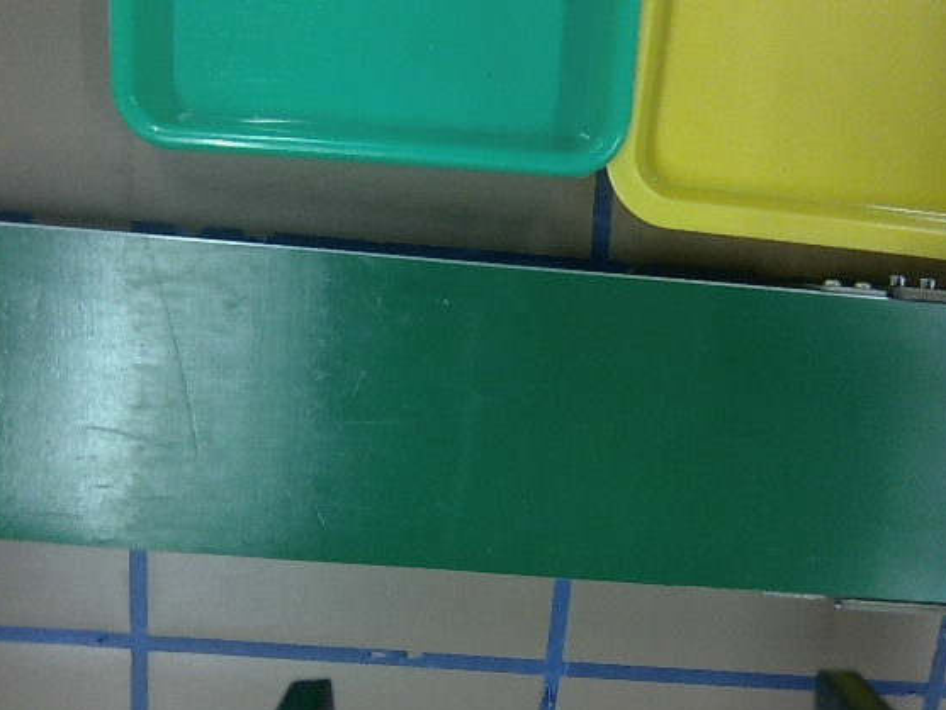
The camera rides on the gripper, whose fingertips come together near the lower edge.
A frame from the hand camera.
Q: need to line up on the yellow tray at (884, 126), how much each way
Answer in a sentence.
A: The lateral and vertical move bringing the gripper in line with the yellow tray is 18.3 cm right and 17.6 cm up.
Q: Give the along-axis distance from the fingertip plane to the yellow tray. Answer in a sentence.
A: Along the tool axis, the yellow tray sits beyond the tool tip by 27.5 cm.
